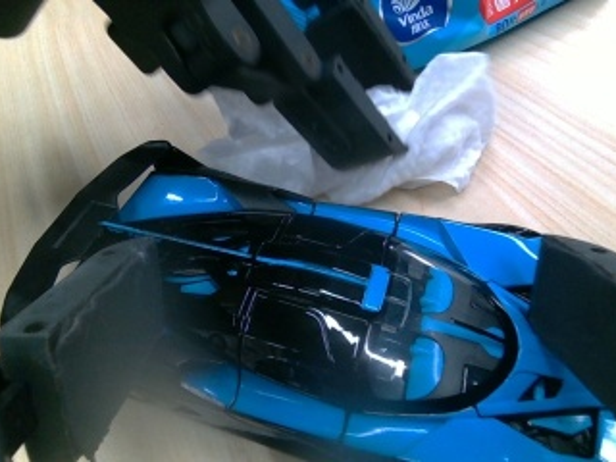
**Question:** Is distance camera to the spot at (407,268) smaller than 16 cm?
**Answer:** yes

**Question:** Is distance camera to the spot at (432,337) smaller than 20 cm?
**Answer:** yes

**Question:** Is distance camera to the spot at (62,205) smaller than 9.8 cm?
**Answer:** no

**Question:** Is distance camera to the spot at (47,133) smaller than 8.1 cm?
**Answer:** no

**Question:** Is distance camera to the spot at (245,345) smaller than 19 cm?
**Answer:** yes

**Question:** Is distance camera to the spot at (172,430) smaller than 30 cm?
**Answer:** yes

